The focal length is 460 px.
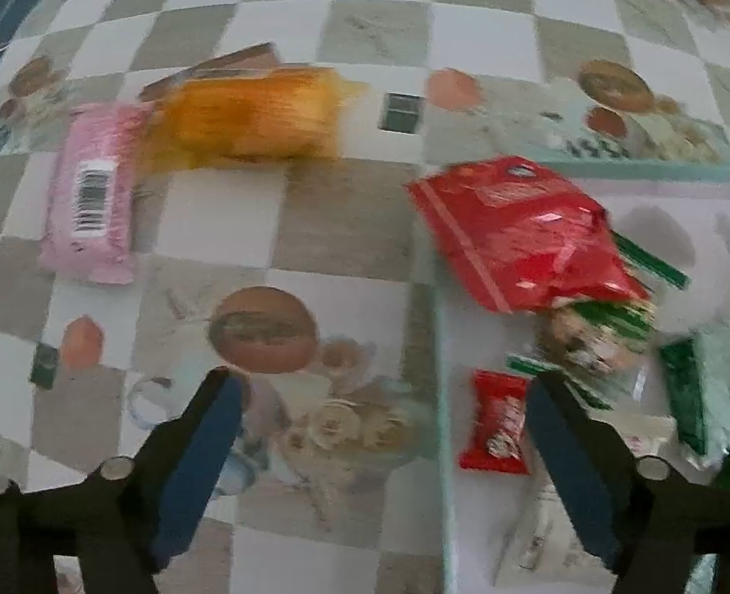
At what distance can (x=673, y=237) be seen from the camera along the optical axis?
0.20 meters

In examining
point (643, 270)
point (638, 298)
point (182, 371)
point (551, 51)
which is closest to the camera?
point (638, 298)

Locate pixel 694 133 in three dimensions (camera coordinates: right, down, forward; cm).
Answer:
(20.1, -9.5, 20.9)

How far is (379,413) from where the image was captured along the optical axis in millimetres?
191

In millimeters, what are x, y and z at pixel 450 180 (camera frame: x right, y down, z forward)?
(32, -43, 164)

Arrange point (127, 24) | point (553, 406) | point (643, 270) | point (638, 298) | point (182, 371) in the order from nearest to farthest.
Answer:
point (553, 406) → point (638, 298) → point (643, 270) → point (182, 371) → point (127, 24)

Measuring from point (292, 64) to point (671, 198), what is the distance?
22.5 centimetres

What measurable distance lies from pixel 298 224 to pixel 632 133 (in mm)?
191

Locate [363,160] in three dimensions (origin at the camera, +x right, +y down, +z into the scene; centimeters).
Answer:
(-0.1, -6.7, 21.9)

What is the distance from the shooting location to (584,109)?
217 millimetres

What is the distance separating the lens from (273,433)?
0.19 m

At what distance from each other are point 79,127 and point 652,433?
31.1 centimetres

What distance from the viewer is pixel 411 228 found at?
20.9cm

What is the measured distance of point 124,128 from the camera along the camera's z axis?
20.2 centimetres

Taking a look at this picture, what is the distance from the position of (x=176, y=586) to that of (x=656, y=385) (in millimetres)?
248

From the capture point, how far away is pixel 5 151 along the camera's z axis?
24.4cm

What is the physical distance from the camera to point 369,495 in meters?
0.18

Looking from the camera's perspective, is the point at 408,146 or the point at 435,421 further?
the point at 408,146

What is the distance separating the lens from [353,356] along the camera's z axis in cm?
19.8

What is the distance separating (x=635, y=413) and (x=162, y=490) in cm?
17.6

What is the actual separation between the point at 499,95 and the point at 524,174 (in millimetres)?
89

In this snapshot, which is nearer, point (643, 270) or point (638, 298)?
point (638, 298)
